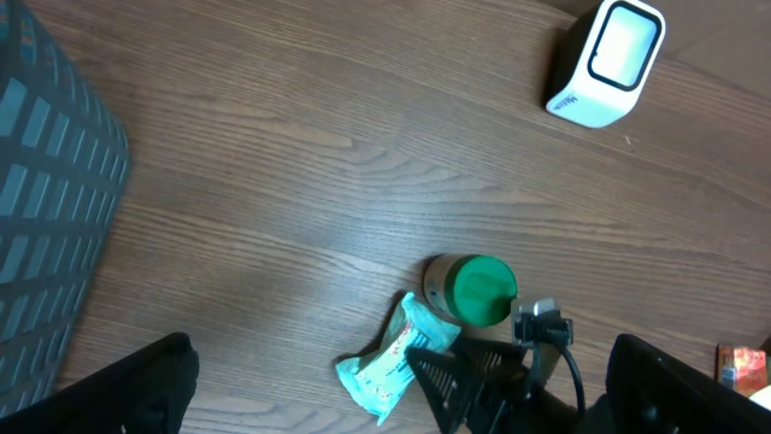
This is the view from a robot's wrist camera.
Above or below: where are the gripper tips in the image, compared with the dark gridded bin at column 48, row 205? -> below
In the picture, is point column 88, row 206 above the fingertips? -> yes
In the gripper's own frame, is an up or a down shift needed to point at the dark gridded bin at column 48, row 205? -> down
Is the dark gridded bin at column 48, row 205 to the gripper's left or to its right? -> left
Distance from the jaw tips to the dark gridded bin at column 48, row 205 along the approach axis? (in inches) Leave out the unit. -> 6.0
